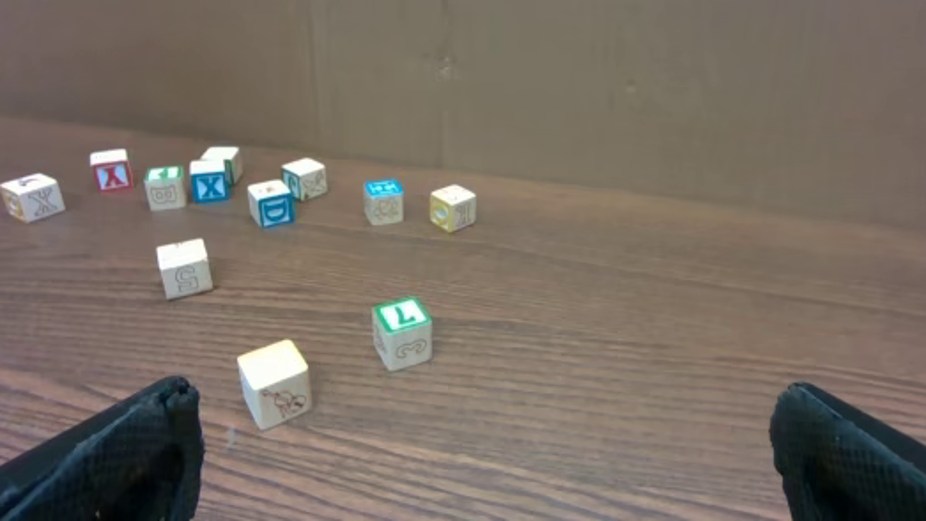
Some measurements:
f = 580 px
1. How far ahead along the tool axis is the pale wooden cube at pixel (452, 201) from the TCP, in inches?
Approx. 15.3 inches.
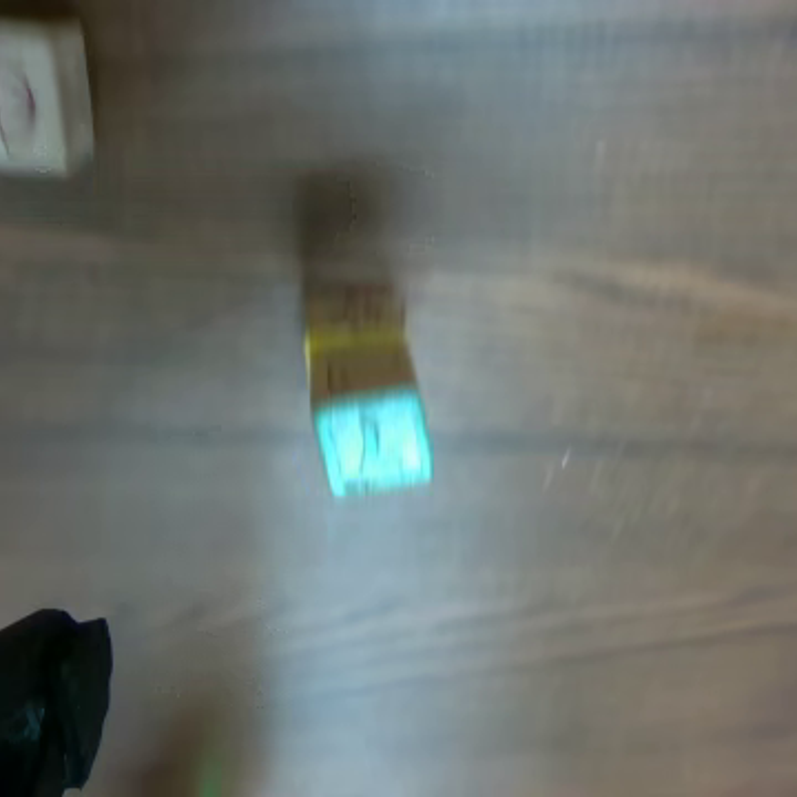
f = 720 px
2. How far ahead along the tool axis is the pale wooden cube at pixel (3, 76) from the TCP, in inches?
Approx. 4.2 inches.
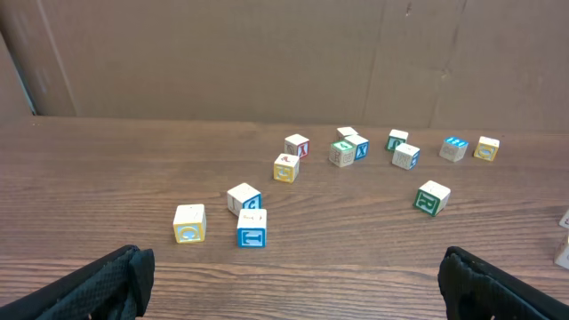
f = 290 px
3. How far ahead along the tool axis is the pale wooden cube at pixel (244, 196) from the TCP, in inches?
Approx. 8.7 inches.
